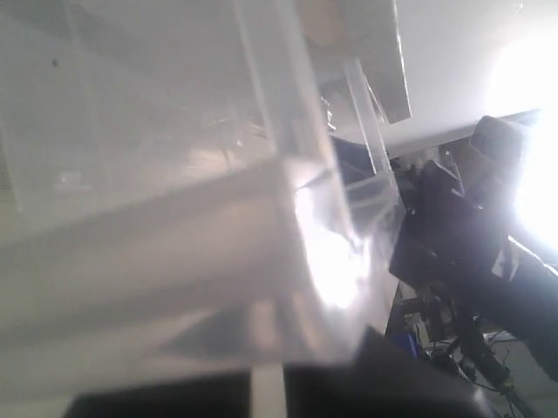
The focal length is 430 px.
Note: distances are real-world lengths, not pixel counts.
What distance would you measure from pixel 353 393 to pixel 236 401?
0.048 ft

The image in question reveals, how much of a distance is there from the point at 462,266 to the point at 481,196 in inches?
2.02

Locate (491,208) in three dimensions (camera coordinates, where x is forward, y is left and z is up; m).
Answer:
(0.297, -0.147, -0.013)

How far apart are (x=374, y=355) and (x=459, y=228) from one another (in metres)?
0.255

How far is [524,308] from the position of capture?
285 mm

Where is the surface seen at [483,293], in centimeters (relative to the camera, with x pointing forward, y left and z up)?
(29.1, -13.8, -7.0)

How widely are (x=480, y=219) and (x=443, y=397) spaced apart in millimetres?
271

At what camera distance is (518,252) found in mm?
292

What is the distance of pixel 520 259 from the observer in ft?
0.950

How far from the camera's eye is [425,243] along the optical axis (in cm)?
30.8

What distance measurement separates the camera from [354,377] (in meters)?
0.060

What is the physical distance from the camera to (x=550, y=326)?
0.929 ft

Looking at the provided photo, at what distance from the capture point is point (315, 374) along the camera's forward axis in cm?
6.3

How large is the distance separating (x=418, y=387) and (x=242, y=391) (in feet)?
0.075

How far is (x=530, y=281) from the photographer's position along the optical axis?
0.286m

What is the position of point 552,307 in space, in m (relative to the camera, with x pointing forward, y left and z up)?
(0.283, -0.179, -0.077)

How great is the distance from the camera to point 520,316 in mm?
287
